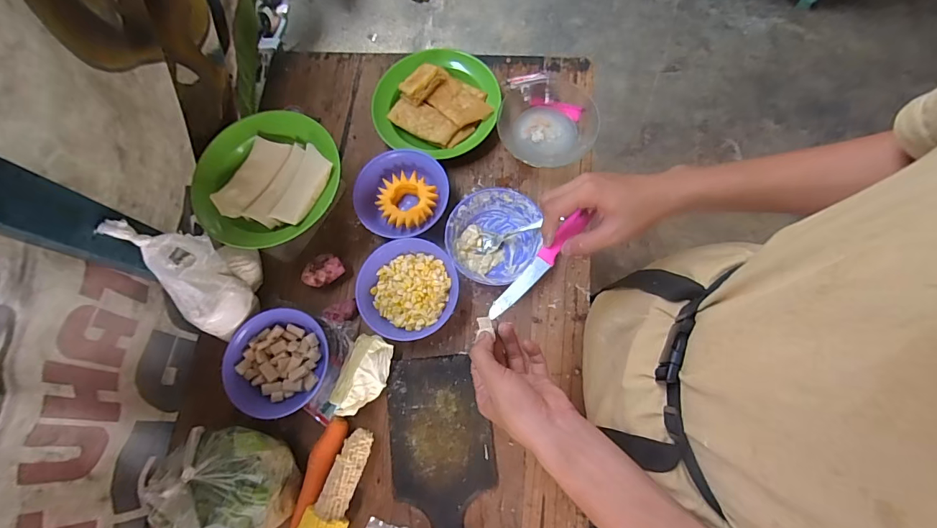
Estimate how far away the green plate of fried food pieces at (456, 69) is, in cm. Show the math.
Edges: (371, 102), (501, 102)
Physical size across the view ~ 22.1 cm
Apparent size = 501 - 371 = 130 px
Focal length ~ 430 px
Distance from the camera = focal length * physical size / apparent size = 430 * 22.1 / 130 = 73.1 cm
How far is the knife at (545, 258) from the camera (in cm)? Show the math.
Edges: (586, 210), (491, 320)
Physical size across the view ~ 15.5 cm
Apparent size = sqrt((586 - 491)**2 + (320 - 210)**2) = 145 px
Distance from the camera = focal length * physical size / apparent size = 430 * 15.5 / 145 = 46.0 cm
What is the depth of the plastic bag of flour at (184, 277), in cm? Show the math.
Edges: (95, 231), (260, 284)
Physical size across the view ~ 23.0 cm
Apparent size = sqrt((260 - 95)**2 + (284 - 231)**2) = 173 px
Distance from the camera = focal length * physical size / apparent size = 430 * 23.0 / 173 = 57.2 cm
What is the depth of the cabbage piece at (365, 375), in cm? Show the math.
Edges: (378, 336), (343, 417)
Physical size across the view ~ 12.2 cm
Apparent size = sqrt((378 - 343)**2 + (417 - 336)**2) = 88 px
Distance from the camera = focal length * physical size / apparent size = 430 * 12.2 / 88 = 59.6 cm
